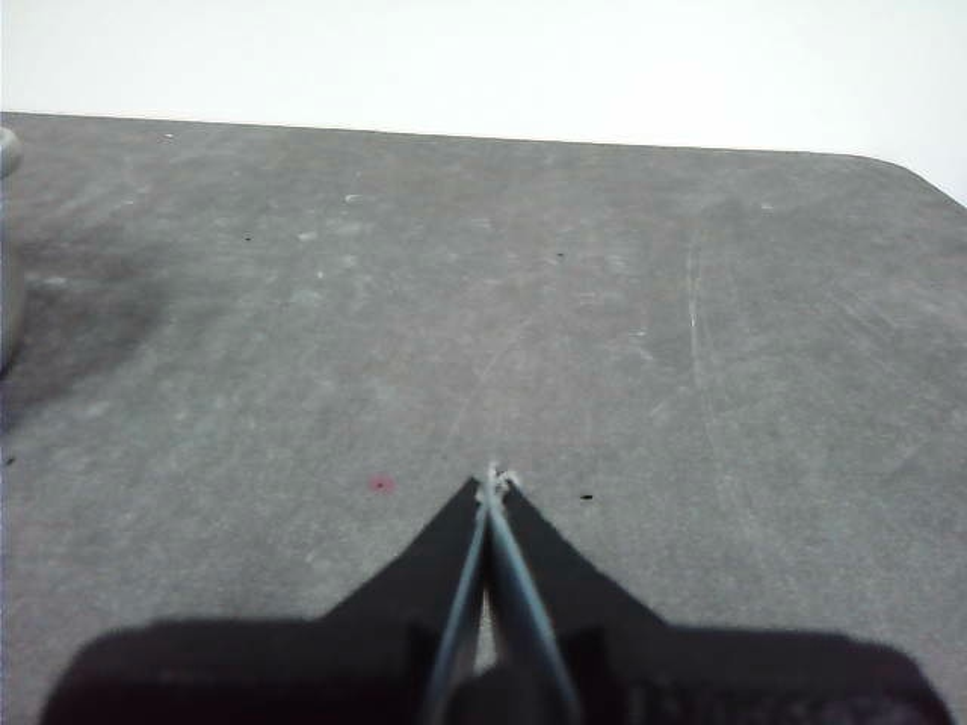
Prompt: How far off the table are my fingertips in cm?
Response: 11.3

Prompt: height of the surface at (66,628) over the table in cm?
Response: 0.0

